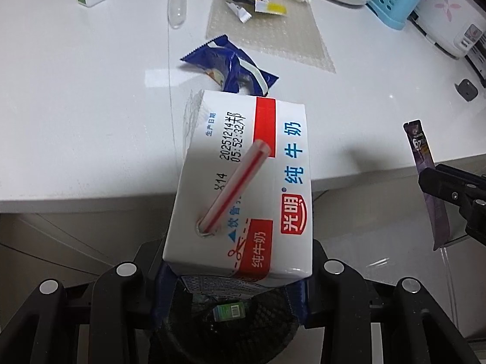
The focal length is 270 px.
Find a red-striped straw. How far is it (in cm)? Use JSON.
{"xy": [235, 188], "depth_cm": 7.0}
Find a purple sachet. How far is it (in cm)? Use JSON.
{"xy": [421, 149], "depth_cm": 16.5}
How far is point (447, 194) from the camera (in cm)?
13.1
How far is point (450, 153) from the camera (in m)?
0.313
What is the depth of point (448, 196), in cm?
13.0
